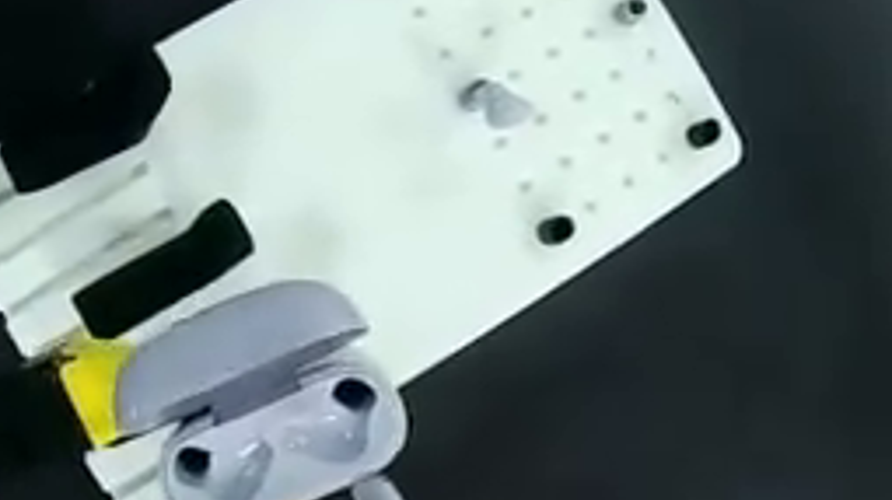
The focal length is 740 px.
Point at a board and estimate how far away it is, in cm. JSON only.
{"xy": [386, 127], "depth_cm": 27.5}
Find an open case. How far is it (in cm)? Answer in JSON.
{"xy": [271, 435], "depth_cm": 13.7}
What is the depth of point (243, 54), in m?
0.268
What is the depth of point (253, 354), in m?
0.122
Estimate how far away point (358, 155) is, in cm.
27.3
